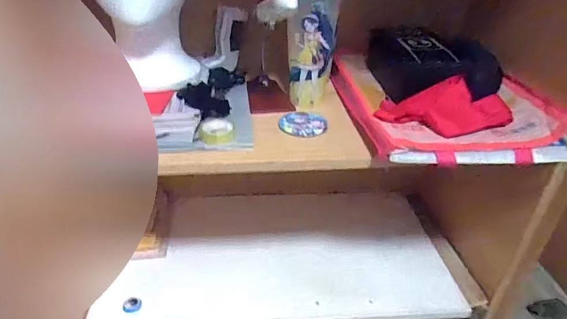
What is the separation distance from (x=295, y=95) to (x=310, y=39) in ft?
0.31

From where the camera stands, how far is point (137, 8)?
0.53m

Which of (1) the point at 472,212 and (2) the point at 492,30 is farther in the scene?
(1) the point at 472,212

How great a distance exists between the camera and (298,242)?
0.77 meters

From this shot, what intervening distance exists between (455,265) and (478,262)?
52 millimetres

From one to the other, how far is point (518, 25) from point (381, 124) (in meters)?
0.27

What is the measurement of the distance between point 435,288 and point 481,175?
21.3 cm

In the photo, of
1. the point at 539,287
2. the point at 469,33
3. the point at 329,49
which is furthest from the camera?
the point at 539,287

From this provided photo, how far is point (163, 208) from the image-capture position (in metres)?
0.84

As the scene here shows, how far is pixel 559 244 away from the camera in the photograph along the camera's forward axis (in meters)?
0.83

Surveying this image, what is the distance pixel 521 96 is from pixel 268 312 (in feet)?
1.76

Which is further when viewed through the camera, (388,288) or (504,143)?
(388,288)

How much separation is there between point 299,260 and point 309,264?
0.067 feet

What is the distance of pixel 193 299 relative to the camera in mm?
726

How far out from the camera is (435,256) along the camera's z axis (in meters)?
0.77

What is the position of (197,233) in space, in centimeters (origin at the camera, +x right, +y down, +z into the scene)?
(-19.4, 16.7, 88.9)

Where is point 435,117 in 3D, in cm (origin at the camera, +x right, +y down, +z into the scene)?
(19.9, -5.6, 52.1)

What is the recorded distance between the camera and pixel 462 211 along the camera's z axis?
0.74 metres

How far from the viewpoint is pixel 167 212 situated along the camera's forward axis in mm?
843

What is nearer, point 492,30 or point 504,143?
point 504,143

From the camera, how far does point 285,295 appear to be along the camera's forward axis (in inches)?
28.19

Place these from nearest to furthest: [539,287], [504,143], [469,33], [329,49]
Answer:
[504,143] → [329,49] → [469,33] → [539,287]

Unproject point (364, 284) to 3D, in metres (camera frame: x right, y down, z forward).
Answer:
(0.142, 0.219, 0.695)
